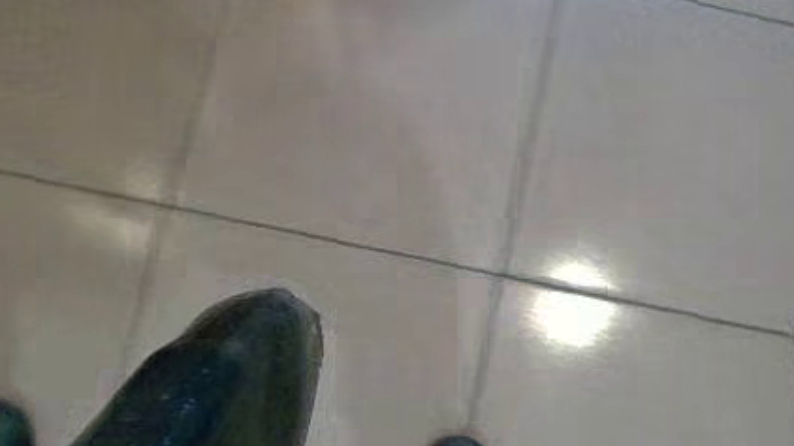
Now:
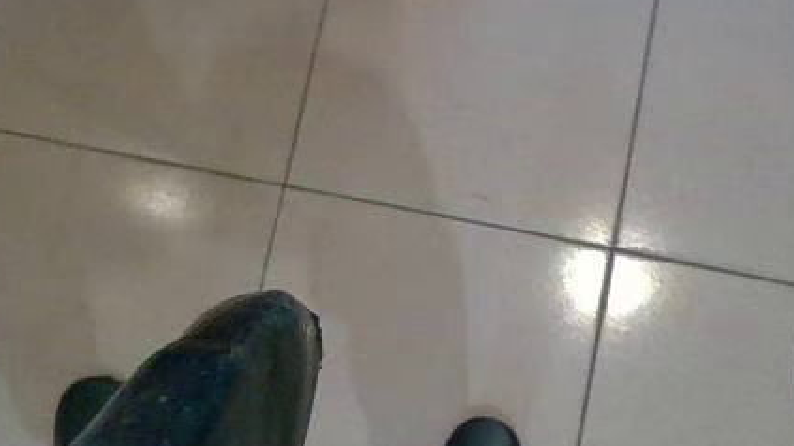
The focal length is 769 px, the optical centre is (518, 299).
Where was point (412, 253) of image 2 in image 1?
[300, 276]
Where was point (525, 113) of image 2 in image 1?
[418, 138]
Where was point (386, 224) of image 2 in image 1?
[274, 248]
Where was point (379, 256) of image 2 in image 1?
[265, 280]
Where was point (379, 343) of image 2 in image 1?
hidden
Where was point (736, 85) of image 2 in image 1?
[631, 113]
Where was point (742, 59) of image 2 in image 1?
[637, 87]
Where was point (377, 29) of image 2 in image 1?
[271, 52]
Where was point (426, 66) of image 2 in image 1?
[319, 90]
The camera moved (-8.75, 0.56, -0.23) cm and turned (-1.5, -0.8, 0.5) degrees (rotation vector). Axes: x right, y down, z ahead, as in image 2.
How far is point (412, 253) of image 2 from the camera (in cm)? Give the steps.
In image 1: (300, 276)
Lens distortion: small
Corrected for the turn = (300, 276) rotated by (1.5, 0.8, -0.5) degrees = (311, 258)
Parallax in x = 311 - 412 = -101 px
Pixels from centre = 311 - 518 = -207 px
Depth = (focal length * move right - pixels from centre * move ahead) / parallax = (769 * (-8.75) - (-207) * (-0.23)) / (-101) = (-6728.75 - 47.61) / (-101) = -6776.36 / (-101) = 67.1 cm
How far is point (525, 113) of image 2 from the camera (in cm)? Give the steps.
In image 1: (418, 138)
Lens distortion: small
Corrected for the turn = (418, 138) rotated by (1.5, 0.8, -0.5) degrees = (427, 118)
Parallax in x = 427 - 525 = -98 px
Pixels from centre = 427 - 518 = -91 px
Depth = (focal length * move right - pixels from centre * move ahead) / parallax = (769 * (-8.75) - (-91) * (-0.23)) / (-98) = (-6728.75 - 20.93) / (-98) = -6749.68 / (-98) = 68.9 cm
